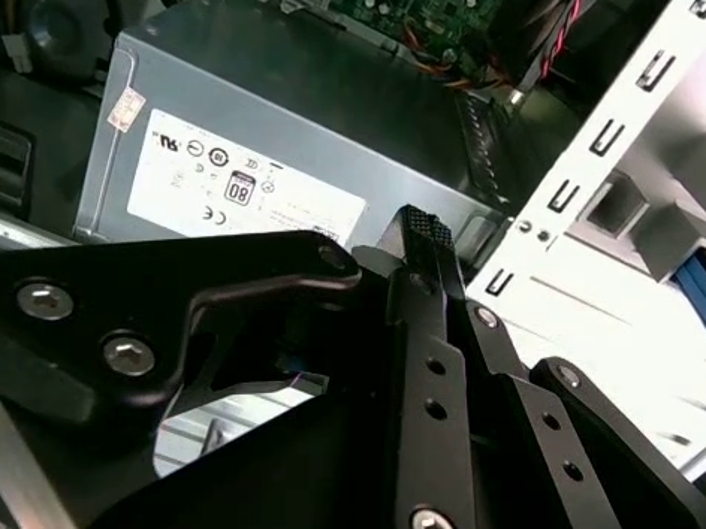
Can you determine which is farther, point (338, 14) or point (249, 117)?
point (338, 14)

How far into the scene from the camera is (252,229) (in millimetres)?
221

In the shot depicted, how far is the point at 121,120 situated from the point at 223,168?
0.036m

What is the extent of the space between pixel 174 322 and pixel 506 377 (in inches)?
2.21

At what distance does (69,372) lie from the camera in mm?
67

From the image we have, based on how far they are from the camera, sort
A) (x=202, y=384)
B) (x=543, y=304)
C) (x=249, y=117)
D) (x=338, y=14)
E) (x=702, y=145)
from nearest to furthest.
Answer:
(x=202, y=384) < (x=249, y=117) < (x=338, y=14) < (x=702, y=145) < (x=543, y=304)

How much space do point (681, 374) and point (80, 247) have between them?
47.0cm

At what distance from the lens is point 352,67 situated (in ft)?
0.877

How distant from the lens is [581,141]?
0.581 feet

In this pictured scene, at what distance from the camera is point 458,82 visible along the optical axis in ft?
1.001

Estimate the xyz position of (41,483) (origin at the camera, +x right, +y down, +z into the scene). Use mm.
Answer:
(-35, 24, 66)

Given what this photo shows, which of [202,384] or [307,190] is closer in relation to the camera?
[202,384]

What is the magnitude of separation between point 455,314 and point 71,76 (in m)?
0.308

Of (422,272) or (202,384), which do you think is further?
(422,272)

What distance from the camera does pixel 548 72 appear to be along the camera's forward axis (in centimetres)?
18.2

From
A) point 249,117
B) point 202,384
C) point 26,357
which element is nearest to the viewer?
point 26,357

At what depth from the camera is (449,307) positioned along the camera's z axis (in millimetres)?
130

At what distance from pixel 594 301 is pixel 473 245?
23.8 cm

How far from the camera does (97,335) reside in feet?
0.241

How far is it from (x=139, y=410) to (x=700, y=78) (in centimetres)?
35.7

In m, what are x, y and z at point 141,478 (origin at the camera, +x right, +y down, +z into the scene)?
(-0.025, 0.026, 0.070)

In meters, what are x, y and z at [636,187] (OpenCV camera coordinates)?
(0.165, -0.045, 0.337)

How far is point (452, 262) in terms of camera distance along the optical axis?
0.145 meters
